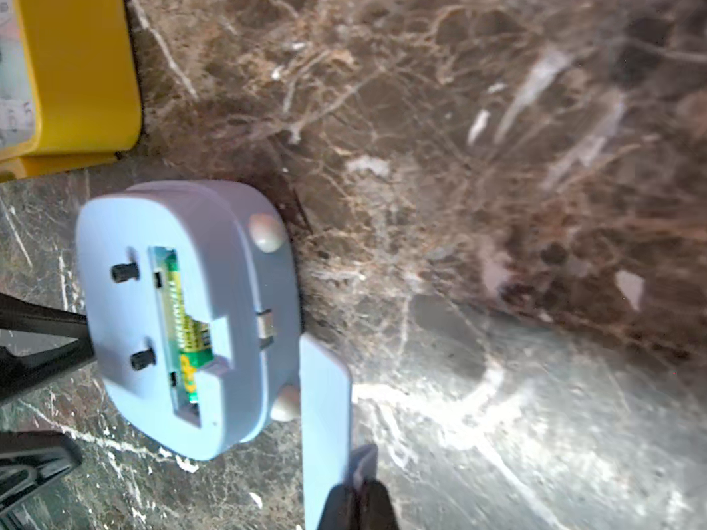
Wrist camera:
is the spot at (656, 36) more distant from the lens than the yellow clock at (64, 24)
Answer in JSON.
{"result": false}
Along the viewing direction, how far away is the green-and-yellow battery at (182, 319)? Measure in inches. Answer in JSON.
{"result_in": 5.9}
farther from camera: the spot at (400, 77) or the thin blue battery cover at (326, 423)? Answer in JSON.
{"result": "spot at (400, 77)"}
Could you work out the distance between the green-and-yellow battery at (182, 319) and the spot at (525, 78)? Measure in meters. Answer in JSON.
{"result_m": 0.123}
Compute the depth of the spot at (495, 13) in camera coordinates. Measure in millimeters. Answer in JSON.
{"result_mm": 105}
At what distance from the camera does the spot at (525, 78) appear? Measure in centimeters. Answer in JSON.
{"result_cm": 10.4}
